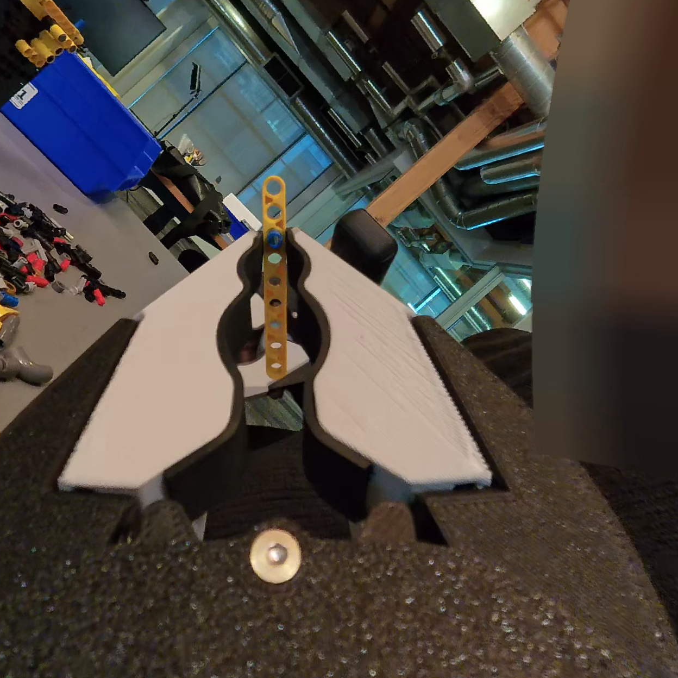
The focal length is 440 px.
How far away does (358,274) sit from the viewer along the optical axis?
11.1cm

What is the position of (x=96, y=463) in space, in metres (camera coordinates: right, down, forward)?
(-0.037, 0.018, 0.065)

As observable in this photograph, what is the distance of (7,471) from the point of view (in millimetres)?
62

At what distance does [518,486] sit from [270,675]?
42 mm

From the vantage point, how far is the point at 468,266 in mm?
5147

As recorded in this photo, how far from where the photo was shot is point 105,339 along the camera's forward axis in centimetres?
8.4

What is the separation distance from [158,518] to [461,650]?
38 millimetres

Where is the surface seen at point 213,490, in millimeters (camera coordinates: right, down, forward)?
(-21, 24, 74)

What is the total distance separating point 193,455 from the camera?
68 millimetres

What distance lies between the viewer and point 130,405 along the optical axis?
0.240 feet

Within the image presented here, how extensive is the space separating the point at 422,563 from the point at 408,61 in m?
4.76

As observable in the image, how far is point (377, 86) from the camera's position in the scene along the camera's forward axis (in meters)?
4.38

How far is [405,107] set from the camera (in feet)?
13.68

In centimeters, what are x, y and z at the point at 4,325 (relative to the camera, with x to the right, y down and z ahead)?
(-14.7, -0.6, 17.3)

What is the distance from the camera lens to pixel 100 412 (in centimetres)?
7.1

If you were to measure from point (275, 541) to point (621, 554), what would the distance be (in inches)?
1.75
